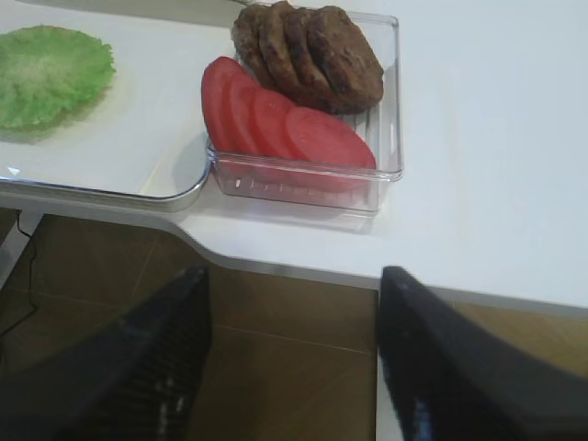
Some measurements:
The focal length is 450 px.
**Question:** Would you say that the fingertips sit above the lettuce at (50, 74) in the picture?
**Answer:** no

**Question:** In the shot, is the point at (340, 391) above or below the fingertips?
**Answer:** below

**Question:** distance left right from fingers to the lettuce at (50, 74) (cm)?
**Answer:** left 20.0

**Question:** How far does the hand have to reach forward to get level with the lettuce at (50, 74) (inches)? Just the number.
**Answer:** 11.2

